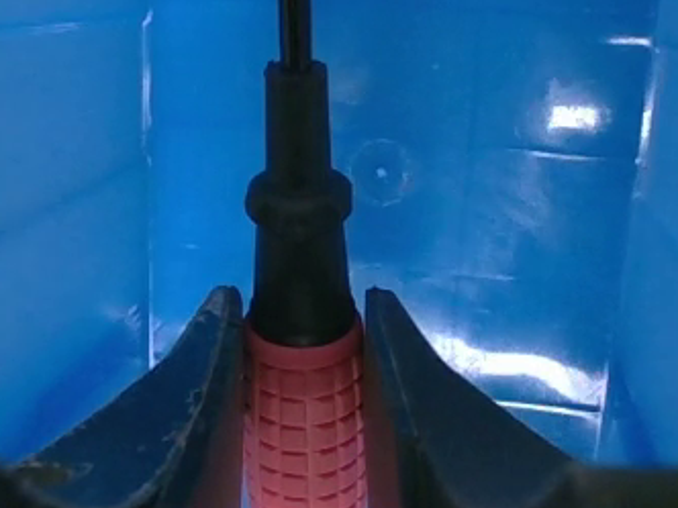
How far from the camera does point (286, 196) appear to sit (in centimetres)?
12.9

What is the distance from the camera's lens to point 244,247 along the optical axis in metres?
0.237

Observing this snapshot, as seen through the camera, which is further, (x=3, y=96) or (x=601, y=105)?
(x=601, y=105)

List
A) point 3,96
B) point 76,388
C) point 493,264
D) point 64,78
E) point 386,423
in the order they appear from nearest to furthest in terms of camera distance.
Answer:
1. point 386,423
2. point 3,96
3. point 64,78
4. point 76,388
5. point 493,264

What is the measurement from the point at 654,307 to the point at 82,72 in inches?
5.30

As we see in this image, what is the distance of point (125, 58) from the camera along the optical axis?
21.2cm

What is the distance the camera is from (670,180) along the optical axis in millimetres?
189

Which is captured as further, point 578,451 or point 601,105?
point 578,451

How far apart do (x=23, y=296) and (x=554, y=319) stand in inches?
5.15

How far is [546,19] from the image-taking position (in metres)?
0.209

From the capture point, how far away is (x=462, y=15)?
211mm

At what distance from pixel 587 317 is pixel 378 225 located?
5.8cm

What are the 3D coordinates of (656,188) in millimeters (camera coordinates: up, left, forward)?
(15, -73, 203)

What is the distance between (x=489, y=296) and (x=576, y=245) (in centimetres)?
2.6

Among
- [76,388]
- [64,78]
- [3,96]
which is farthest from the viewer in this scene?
[76,388]

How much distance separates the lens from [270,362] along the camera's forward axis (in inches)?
5.38

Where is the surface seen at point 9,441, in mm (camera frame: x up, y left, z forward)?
(-37, 66, 177)

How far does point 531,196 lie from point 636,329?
40 millimetres

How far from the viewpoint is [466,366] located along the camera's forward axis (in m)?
0.238

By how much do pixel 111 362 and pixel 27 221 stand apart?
6.1 centimetres

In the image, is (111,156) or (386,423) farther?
(111,156)

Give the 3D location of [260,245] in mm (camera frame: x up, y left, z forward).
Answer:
(1, 12, 134)

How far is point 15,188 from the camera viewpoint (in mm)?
167
